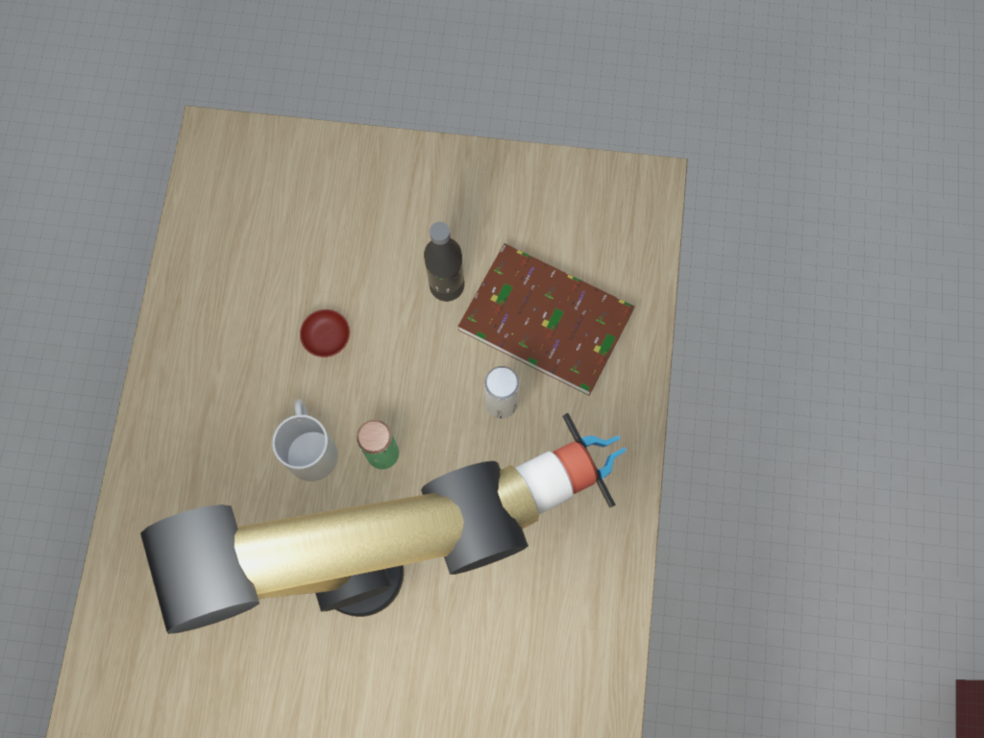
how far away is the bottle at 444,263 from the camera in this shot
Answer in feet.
About 5.4 ft.

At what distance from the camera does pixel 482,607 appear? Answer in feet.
About 5.5 ft.

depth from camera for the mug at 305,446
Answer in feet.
About 5.7 ft.

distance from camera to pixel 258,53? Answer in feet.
About 9.0 ft.

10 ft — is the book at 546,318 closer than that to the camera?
Yes.

